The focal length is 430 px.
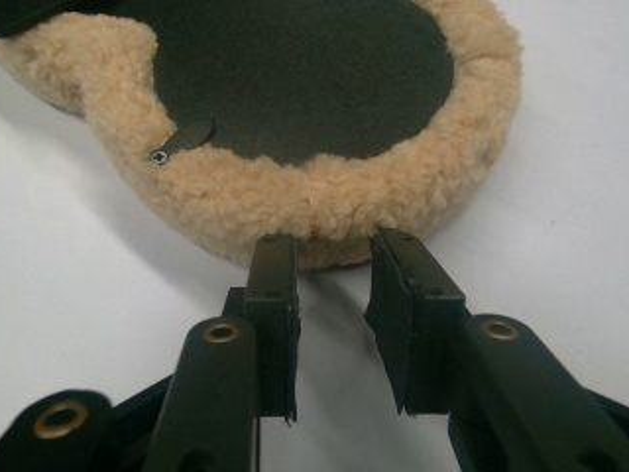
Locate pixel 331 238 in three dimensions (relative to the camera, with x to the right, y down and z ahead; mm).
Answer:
(4, 1, 96)

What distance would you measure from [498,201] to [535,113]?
46 millimetres

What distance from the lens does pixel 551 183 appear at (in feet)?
0.474

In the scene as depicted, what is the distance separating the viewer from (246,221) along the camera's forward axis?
91 millimetres

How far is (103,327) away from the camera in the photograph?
11.4 centimetres

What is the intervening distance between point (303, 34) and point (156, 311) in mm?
89

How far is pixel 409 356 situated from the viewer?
73 millimetres

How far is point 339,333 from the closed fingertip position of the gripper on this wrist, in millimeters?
20

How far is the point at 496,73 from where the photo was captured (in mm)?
111

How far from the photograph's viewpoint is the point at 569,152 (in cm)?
15.2

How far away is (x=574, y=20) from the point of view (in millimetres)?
190

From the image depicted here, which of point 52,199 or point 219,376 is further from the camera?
point 52,199

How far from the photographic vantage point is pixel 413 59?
11.8 cm

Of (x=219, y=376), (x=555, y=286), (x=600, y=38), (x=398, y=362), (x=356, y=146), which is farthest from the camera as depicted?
(x=600, y=38)

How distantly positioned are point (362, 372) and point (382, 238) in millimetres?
41

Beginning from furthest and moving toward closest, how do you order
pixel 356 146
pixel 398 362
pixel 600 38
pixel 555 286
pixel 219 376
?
pixel 600 38
pixel 555 286
pixel 356 146
pixel 398 362
pixel 219 376

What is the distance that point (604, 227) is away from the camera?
137mm

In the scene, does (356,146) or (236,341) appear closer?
(236,341)

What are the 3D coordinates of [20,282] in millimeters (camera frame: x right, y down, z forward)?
(-85, 13, 119)

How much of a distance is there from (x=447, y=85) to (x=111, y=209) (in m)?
0.105

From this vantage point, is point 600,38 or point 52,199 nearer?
point 52,199

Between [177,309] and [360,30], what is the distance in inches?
3.77

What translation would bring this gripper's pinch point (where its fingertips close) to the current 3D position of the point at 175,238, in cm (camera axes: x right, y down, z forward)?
(-4.6, -0.6, 1.6)

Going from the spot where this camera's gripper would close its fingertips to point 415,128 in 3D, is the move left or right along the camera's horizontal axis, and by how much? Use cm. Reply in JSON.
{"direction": "right", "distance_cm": 2.0}

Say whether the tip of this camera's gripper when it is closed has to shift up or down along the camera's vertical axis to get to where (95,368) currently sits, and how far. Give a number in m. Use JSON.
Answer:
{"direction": "down", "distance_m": 0.028}

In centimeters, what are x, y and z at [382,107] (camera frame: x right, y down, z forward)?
(1.7, -3.2, 10.8)

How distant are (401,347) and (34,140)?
14.4 centimetres
